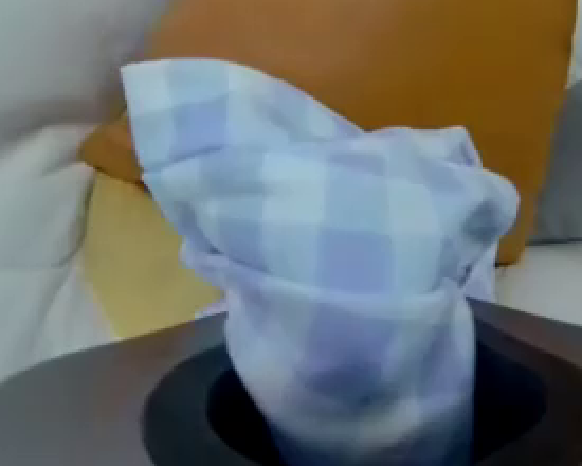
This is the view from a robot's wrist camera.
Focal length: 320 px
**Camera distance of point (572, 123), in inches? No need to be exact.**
It's about 12 in away.

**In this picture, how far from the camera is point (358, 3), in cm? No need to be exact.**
Close to 12 cm.

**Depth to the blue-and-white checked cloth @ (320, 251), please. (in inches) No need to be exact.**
Depth: 3 in.

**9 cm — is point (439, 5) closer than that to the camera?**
Nope.

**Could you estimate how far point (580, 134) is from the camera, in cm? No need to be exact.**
It's 29 cm away.

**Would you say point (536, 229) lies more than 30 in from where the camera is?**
Nope.

